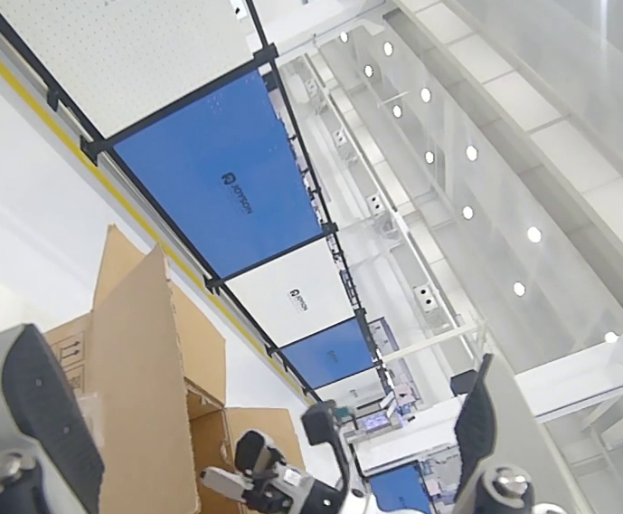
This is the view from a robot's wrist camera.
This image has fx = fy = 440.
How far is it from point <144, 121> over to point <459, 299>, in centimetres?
606.2 cm
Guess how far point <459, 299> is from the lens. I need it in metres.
7.305 m
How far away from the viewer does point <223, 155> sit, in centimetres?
277.7 cm
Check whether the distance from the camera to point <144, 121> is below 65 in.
No
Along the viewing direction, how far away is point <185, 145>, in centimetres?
264.5 cm
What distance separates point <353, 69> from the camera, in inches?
338.6 in
